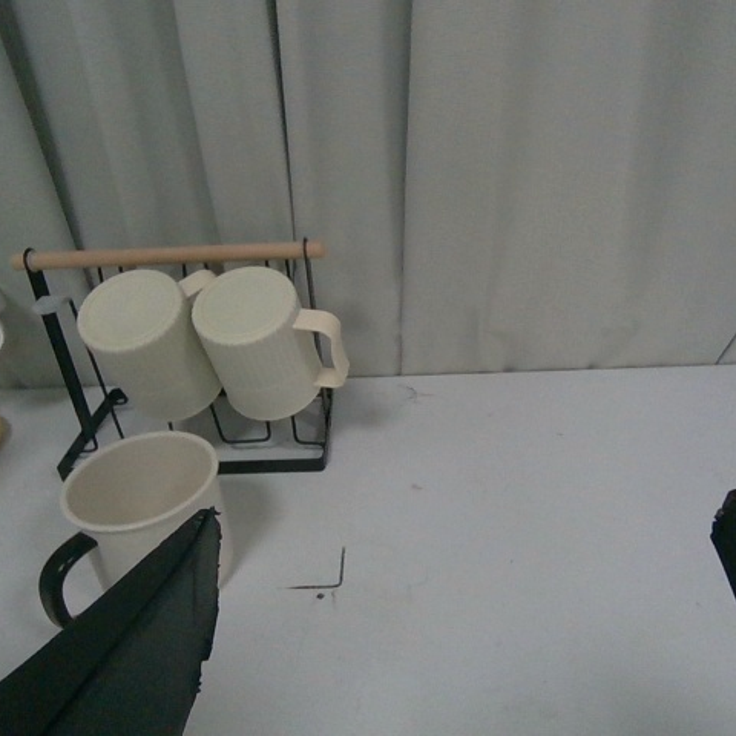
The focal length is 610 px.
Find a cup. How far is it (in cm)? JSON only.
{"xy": [255, 328], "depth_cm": 41.7}
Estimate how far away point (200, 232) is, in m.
0.54
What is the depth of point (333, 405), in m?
0.61
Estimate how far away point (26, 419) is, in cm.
59.9
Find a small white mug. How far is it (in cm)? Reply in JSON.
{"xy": [135, 321], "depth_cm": 41.9}
